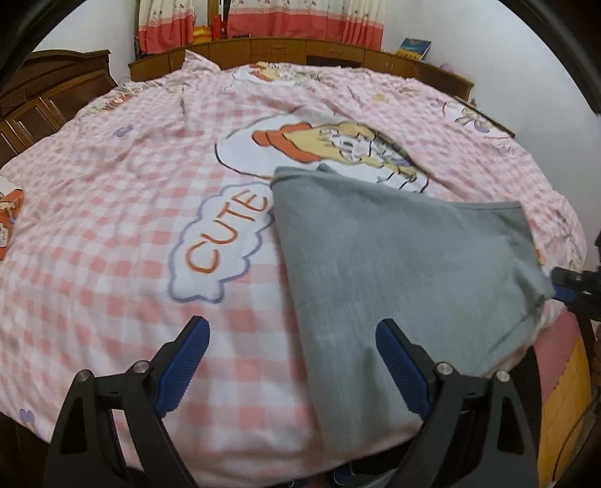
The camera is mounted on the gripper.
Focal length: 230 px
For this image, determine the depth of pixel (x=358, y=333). 0.133 metres
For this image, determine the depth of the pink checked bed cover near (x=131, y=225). 0.196 metres
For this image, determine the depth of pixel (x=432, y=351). 0.129 metres
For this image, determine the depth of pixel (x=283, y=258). 0.168 metres
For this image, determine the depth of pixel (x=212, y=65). 0.755 metres
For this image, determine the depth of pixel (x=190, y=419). 0.116 metres
